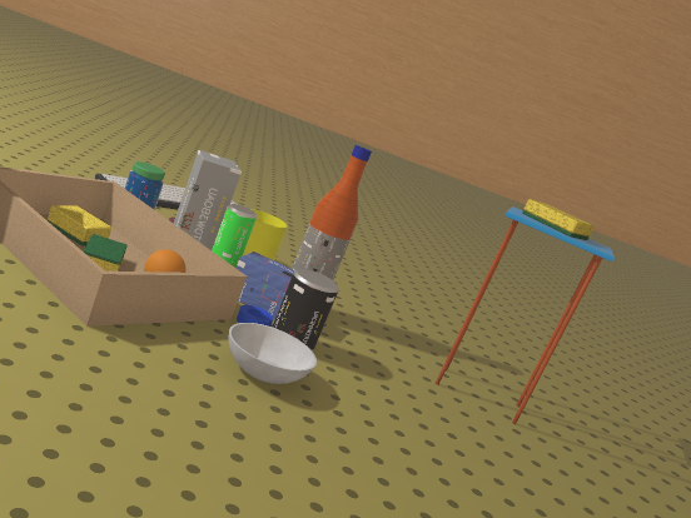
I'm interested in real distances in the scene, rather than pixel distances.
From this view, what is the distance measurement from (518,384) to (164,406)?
770mm

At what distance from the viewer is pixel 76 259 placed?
3.053 ft

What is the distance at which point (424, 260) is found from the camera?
2069 millimetres

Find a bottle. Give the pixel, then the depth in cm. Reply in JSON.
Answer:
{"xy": [333, 220], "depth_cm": 122.2}

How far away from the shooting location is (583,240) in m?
1.15

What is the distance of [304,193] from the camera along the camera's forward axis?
2.33 meters

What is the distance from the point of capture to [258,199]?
1985 millimetres

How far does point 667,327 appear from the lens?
2.57 m

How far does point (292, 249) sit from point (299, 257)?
38.6 centimetres

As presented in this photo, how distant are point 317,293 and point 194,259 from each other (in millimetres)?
224

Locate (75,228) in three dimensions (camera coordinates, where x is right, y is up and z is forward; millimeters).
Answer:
(-437, 50, 1157)

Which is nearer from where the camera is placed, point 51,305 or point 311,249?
point 51,305

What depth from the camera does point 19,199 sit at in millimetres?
1028

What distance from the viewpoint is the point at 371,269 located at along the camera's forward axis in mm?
1746

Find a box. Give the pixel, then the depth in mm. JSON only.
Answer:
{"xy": [207, 197], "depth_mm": 1232}

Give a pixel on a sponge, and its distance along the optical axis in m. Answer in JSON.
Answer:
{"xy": [76, 224], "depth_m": 1.155}

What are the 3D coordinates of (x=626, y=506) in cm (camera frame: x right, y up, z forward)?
(39.3, -34.8, 106.0)

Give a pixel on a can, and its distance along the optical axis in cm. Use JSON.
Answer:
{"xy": [234, 233], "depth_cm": 121.9}

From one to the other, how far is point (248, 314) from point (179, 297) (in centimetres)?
13.5
